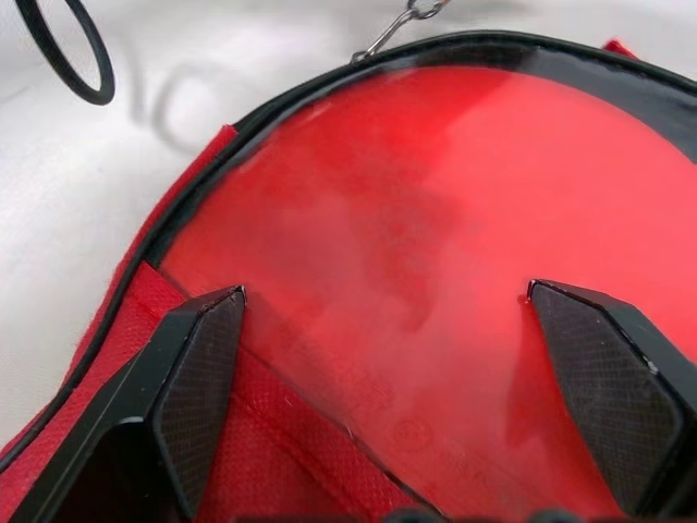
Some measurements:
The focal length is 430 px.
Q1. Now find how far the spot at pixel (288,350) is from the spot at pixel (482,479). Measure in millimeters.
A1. 49

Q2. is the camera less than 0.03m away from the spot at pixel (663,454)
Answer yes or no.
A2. No

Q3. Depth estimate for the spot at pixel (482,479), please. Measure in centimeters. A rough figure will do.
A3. 8

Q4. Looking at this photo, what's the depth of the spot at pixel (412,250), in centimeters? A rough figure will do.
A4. 11

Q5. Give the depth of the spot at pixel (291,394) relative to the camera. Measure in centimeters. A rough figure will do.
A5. 9

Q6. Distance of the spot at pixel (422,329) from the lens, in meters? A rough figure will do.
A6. 0.10

